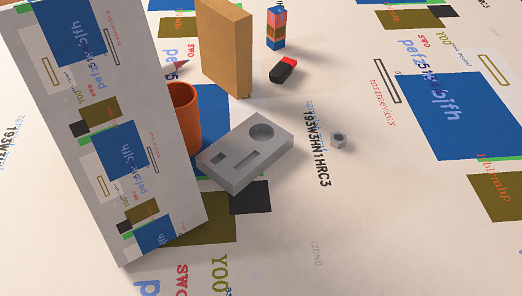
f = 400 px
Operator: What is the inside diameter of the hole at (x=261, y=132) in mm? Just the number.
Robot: 31
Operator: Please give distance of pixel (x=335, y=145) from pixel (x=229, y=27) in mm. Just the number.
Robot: 190
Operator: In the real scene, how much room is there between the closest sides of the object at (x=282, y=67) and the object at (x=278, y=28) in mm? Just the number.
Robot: 36
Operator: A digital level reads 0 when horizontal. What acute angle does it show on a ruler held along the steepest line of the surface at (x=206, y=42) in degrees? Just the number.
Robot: 90
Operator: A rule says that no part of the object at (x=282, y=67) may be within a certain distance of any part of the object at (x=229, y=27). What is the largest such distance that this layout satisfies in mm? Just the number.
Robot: 32
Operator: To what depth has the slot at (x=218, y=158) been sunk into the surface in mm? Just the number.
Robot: 7
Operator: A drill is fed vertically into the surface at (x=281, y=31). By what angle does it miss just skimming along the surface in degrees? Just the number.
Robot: 0
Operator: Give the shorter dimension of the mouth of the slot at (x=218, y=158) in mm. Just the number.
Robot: 10
